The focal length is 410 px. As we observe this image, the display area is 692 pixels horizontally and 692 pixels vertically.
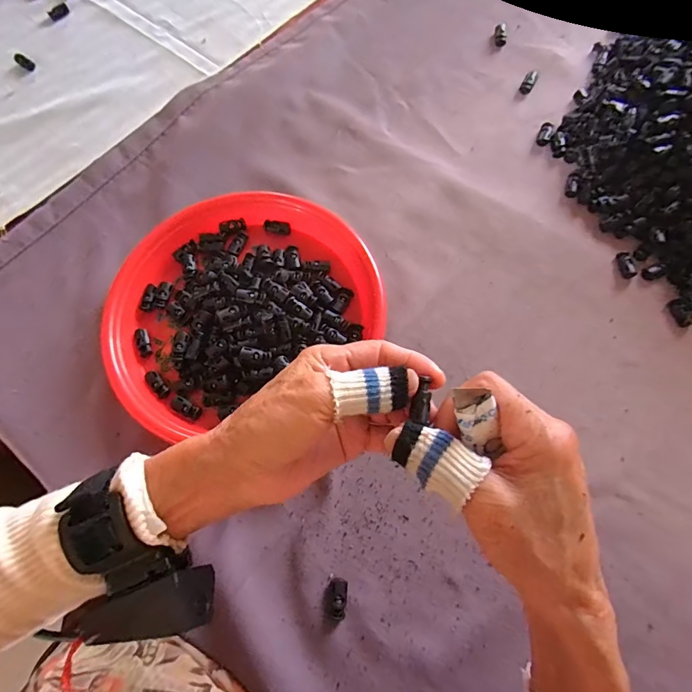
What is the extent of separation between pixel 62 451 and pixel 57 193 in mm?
294

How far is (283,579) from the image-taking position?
0.333 metres

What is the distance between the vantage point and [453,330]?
1.308ft

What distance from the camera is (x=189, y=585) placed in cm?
23.1

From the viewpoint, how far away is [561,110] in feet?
1.577

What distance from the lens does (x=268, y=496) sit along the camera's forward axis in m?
0.227

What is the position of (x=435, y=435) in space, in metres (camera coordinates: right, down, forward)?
(0.044, 0.044, 0.201)

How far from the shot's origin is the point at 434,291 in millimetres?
412

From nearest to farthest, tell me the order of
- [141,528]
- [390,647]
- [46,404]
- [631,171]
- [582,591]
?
[582,591] < [141,528] < [390,647] < [46,404] < [631,171]

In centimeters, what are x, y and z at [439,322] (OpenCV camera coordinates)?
(9.1, -2.3, 40.2)

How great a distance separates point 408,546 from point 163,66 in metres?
0.624

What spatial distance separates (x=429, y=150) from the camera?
0.469m

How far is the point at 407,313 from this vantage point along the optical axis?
1.325 feet

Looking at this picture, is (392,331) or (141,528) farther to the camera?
(392,331)

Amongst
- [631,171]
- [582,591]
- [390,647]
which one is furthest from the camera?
[631,171]

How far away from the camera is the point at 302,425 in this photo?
205 millimetres

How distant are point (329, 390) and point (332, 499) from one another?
17.6 cm

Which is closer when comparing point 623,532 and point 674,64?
point 623,532

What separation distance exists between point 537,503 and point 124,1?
782 mm

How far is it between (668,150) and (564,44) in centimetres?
21.8

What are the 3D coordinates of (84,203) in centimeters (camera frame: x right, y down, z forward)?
(-29.0, -15.8, 45.8)

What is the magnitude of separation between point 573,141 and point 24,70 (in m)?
0.681
